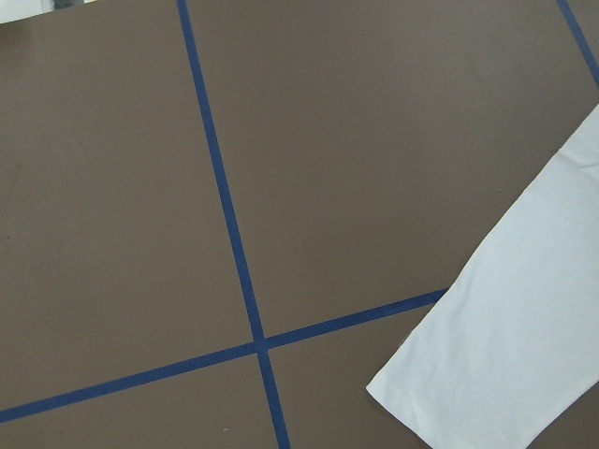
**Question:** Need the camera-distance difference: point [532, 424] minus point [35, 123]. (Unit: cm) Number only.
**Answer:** -6.8

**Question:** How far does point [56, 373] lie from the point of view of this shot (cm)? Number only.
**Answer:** 38.3

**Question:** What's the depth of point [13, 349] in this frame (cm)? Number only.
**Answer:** 38.9

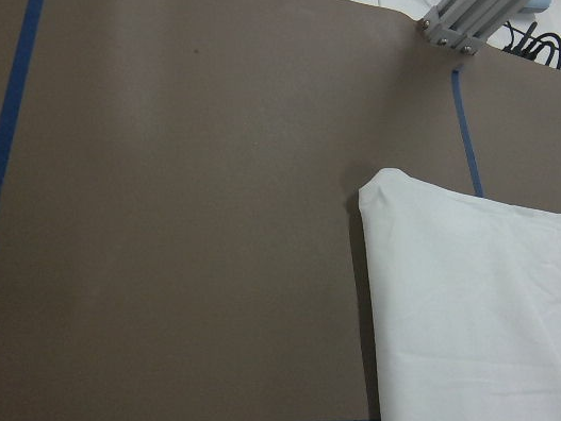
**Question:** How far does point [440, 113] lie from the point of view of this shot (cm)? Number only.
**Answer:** 49.3

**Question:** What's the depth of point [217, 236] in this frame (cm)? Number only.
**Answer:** 34.4

